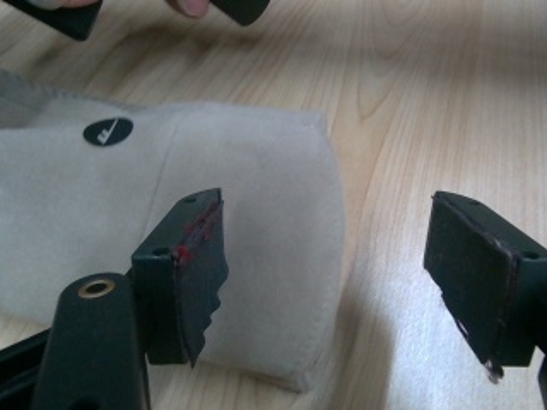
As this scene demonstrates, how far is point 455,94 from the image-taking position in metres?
0.174

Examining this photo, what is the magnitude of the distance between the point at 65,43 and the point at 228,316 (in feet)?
0.562

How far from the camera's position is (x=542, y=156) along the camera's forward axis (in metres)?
0.155

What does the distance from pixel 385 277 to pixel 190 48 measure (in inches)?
5.77

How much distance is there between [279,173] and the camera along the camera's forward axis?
123 millimetres

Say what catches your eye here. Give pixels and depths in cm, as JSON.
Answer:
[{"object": "glove", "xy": [103, 212], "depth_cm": 11.9}]

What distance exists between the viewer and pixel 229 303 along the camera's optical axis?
0.331 ft

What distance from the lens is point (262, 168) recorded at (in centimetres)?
12.4

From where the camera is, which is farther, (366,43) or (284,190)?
(366,43)

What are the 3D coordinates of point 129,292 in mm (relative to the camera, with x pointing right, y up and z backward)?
(-24, -15, -63)

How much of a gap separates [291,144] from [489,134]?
0.096 metres

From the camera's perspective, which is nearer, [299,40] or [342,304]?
[342,304]

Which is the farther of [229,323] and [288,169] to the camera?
[288,169]

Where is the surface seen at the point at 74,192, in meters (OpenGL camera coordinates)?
(-0.064, 0.004, -0.122)

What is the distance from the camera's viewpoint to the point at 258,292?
101 millimetres

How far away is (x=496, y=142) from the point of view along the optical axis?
158 millimetres

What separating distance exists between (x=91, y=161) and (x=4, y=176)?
0.027 meters

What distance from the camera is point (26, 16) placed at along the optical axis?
0.202 m
